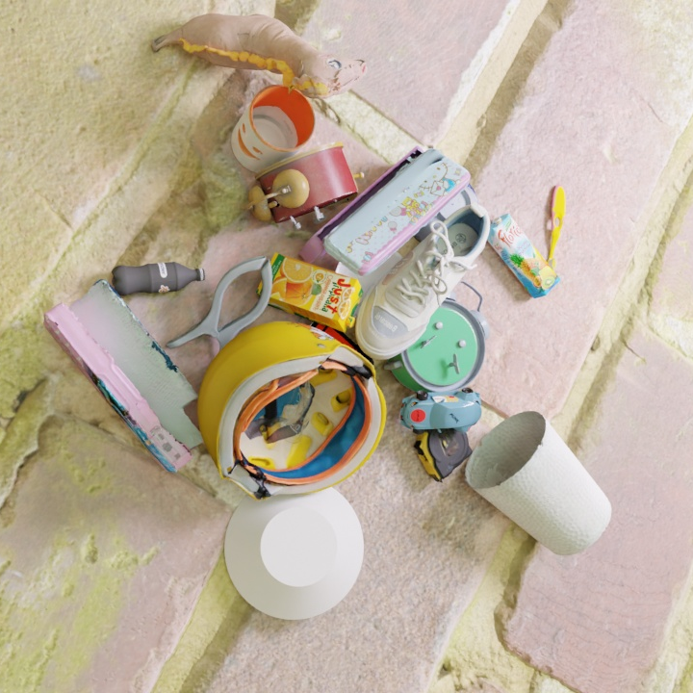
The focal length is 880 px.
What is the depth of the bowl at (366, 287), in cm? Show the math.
Edge pixels: (402, 255), (351, 320)
Physical size: about 10.9 cm
Apparent size = sqrt((402 - 351)^2 + (320 - 255)^2) = 83 px
Distance = focal length * physical size / apparent size = 880 * 10.9 / 83 = 115.6 cm
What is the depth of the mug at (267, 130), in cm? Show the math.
Edge pixels: (304, 95), (240, 166)
Physical size: about 11.7 cm
Apparent size = sqrt((304 - 240)^2 + (166 - 95)^2) = 96 px
Distance = focal length * physical size / apparent size = 880 * 11.7 / 96 = 107.2 cm
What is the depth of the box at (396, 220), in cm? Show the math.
Edge pixels: (328, 266), (449, 158)
Physical size: about 20.6 cm
Apparent size = sqrt((449 - 328)^2 + (266 - 158)^2) = 162 px
Distance = focal length * physical size / apparent size = 880 * 20.6 / 162 = 111.9 cm
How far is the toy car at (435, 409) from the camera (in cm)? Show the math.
Edge pixels: (400, 414), (481, 408)
Physical size: about 10.4 cm
Apparent size = sqrt((481 - 400)^2 + (414 - 408)^2) = 81 px
Distance = focal length * physical size / apparent size = 880 * 10.4 / 81 = 113.0 cm
